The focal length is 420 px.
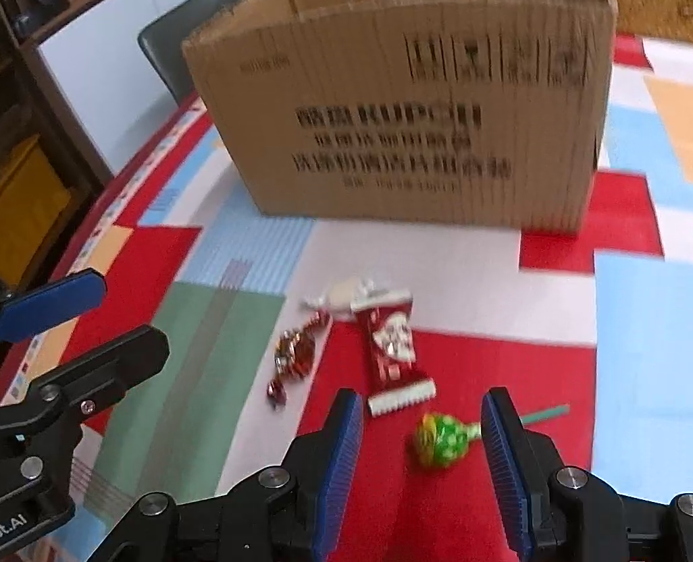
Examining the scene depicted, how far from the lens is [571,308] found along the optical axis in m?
0.208

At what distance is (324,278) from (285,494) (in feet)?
0.667

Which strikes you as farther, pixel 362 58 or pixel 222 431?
pixel 222 431

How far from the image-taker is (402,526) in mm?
170

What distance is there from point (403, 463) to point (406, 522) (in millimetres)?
30

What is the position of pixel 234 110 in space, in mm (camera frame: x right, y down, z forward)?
(-73, -104, 236)

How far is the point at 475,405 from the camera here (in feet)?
0.636

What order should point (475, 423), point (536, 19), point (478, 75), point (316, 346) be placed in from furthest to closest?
point (316, 346)
point (475, 423)
point (478, 75)
point (536, 19)

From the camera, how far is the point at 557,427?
0.570ft

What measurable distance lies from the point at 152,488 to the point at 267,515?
204 millimetres

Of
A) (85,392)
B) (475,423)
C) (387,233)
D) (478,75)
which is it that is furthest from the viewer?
(387,233)

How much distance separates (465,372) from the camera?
20.6 centimetres

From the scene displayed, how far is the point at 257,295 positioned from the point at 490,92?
7.53 inches

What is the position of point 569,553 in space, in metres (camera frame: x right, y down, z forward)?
(0.038, 0.050, 0.055)

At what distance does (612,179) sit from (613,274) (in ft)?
0.300

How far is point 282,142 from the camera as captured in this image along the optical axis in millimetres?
247

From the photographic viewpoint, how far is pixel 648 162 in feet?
0.835

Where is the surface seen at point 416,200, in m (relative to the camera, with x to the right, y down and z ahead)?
(0.043, -0.050, 0.255)

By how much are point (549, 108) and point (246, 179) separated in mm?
207

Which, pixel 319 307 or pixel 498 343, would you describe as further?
pixel 319 307

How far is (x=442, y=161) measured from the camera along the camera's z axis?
0.220 metres

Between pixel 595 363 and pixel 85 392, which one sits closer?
pixel 85 392

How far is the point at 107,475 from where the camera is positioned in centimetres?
22.9
